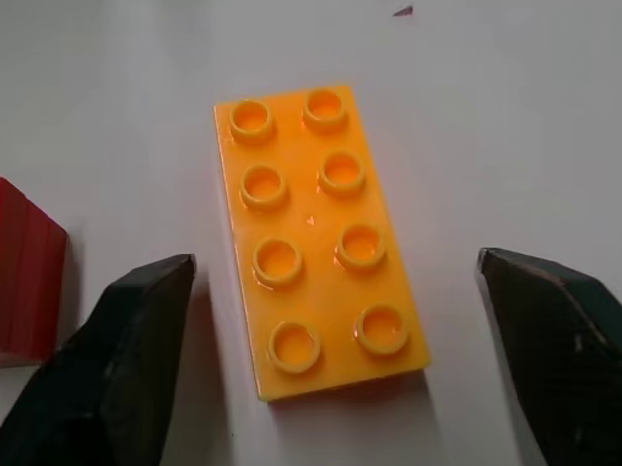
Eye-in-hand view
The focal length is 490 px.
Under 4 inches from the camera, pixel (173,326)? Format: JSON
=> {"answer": true}
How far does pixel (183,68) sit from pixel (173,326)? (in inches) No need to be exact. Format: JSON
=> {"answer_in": 3}
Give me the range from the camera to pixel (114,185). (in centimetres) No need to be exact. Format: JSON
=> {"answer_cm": 11}
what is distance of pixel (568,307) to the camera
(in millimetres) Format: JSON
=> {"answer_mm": 72}
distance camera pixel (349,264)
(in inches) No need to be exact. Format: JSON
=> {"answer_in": 3}
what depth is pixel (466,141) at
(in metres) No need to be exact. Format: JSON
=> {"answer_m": 0.12}
